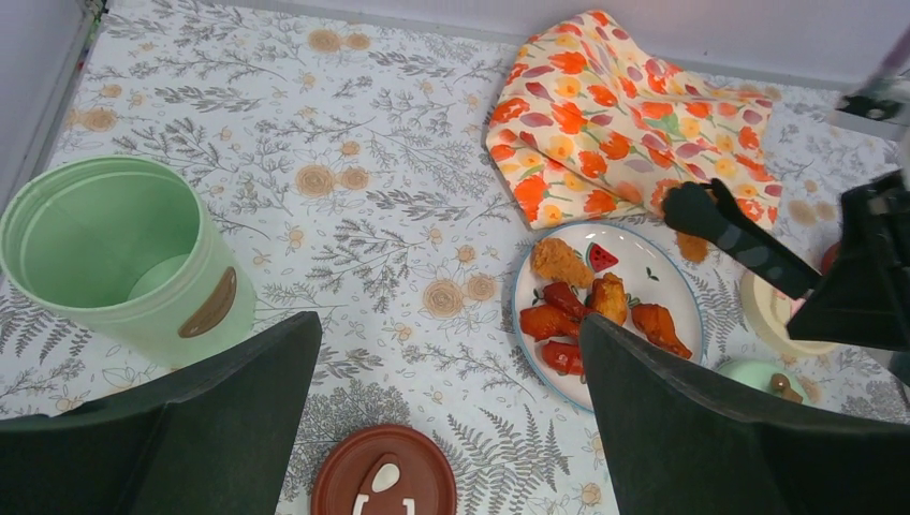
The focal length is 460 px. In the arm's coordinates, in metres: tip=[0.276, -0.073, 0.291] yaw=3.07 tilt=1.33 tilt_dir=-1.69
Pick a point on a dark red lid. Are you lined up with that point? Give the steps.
Dark red lid: pixel (393, 445)
Going straight down, the gripper lands at: (395, 422)
Error right in the image ≈ -0.001 m
Error up in the image ≈ -0.018 m
Image right, in the arm's axes = (cos(yaw), sin(yaw)) = (cos(3.07), sin(3.07)) = (-0.997, 0.072)
Image up, in the arm's axes = (-sin(yaw), cos(yaw)) = (-0.072, -0.997)
Move = error right × image right + error up × image up = -0.001 × (-0.997, 0.072) + (-0.018) × (-0.072, -0.997) = (0.002, 0.018) m
Goal = tip + move = (0.276, -0.073) + (0.002, 0.018) = (0.278, -0.055) m
Distance to move = √(0.002² + 0.018²) = 0.018 m
Lined up (within 0.02 m)? 0.018 < 0.02, so yes
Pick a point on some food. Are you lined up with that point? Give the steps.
Food: pixel (557, 263)
Going straight down, the gripper lands at: (395, 422)
Error right in the image ≈ 0.147 m
Error up in the image ≈ 0.148 m
Image right, in the arm's axes = (cos(yaw), sin(yaw)) = (cos(3.07), sin(3.07)) = (-0.997, 0.072)
Image up, in the arm's axes = (-sin(yaw), cos(yaw)) = (-0.072, -0.997)
Move = error right × image right + error up × image up = 0.147 × (-0.997, 0.072) + 0.148 × (-0.072, -0.997) = (-0.157, -0.137) m
Goal = tip + move = (0.276, -0.073) + (-0.157, -0.137) = (0.119, -0.210) m
Distance to move = √((-0.157)² + (-0.137)²) = 0.208 m
Lined up (within 0.02 m)? 0.208 ≥ 0.02, so no
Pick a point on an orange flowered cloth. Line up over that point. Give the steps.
Orange flowered cloth: pixel (614, 128)
Going straight down, the gripper lands at: (395, 422)
Error right in the image ≈ 0.221 m
Error up in the image ≈ 0.312 m
Image right, in the arm's axes = (cos(yaw), sin(yaw)) = (cos(3.07), sin(3.07)) = (-0.997, 0.072)
Image up, in the arm's axes = (-sin(yaw), cos(yaw)) = (-0.072, -0.997)
Move = error right × image right + error up × image up = 0.221 × (-0.997, 0.072) + 0.312 × (-0.072, -0.997) = (-0.243, -0.295) m
Goal = tip + move = (0.276, -0.073) + (-0.243, -0.295) = (0.033, -0.368) m
Distance to move = √((-0.243)² + (-0.295)²) = 0.382 m
Already lined up (within 0.02 m)? 0.382 ≥ 0.02, so no
